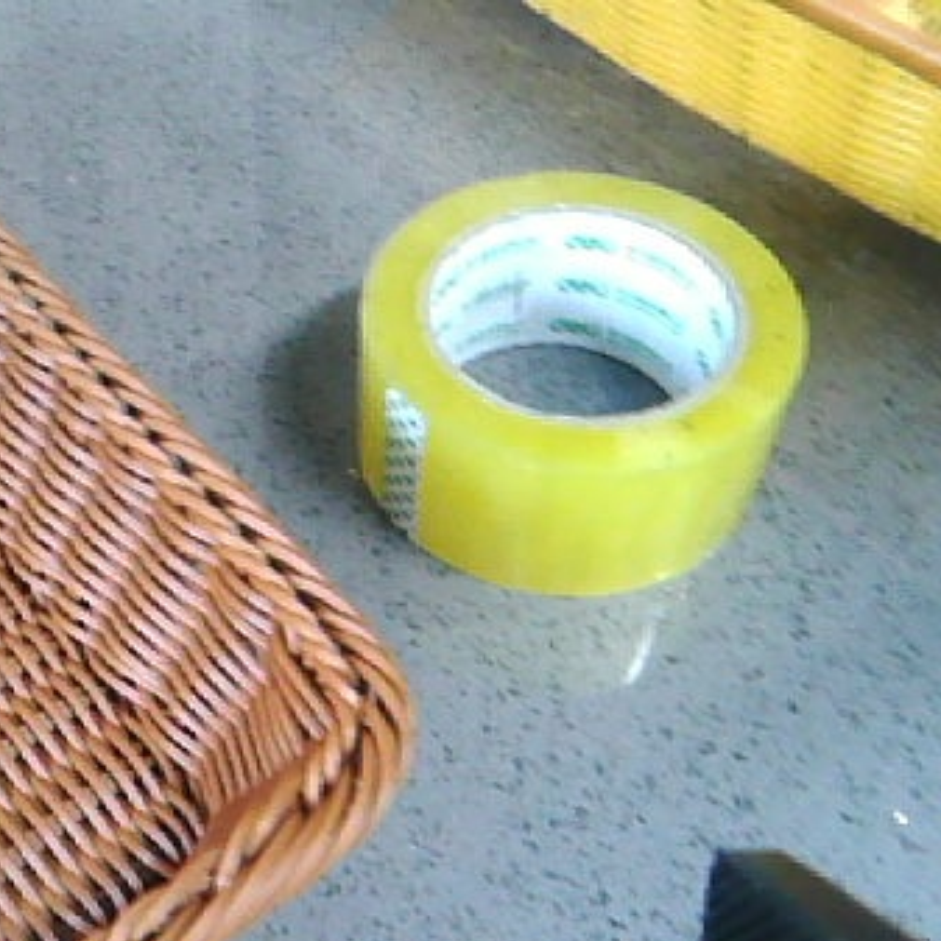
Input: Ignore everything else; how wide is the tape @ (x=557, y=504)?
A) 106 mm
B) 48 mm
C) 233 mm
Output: A
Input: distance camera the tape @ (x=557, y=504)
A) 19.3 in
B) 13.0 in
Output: B
